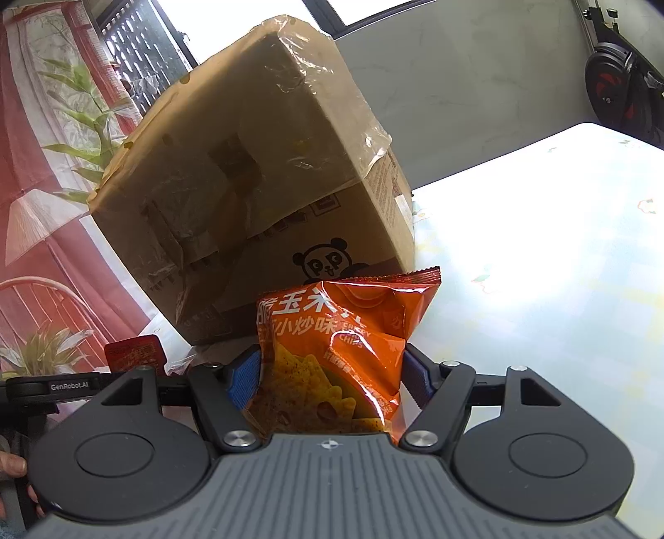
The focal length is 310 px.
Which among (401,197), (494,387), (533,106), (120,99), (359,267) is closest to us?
(494,387)

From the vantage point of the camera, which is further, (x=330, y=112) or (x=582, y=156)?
(x=582, y=156)

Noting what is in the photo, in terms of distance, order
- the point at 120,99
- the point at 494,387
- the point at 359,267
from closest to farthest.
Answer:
the point at 494,387 < the point at 359,267 < the point at 120,99

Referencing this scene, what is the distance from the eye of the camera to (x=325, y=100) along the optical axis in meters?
0.175

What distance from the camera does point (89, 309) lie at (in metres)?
0.521

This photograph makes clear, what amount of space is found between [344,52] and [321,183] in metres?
1.353

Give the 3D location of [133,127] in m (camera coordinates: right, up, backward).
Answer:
(-0.594, 0.445, -0.723)

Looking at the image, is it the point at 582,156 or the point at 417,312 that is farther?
the point at 582,156

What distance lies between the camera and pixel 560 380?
0.360 ft

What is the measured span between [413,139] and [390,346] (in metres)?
1.439

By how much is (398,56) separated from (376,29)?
168 mm

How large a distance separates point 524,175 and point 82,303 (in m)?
0.802

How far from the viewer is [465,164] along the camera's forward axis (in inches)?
53.65

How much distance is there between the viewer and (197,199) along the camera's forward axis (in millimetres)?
222

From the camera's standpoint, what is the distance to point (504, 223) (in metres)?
0.238

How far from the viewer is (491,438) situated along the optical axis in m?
0.052

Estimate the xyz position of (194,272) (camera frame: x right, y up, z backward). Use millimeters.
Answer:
(-126, 1, -268)

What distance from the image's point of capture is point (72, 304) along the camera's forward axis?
0.486m

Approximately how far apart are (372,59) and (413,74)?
0.200 m

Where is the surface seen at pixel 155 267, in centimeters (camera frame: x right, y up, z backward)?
(-17.9, 0.7, -28.3)

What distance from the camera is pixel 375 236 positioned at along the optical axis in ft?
0.691

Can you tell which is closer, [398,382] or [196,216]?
[398,382]

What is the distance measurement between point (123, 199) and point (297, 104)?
7.42 inches
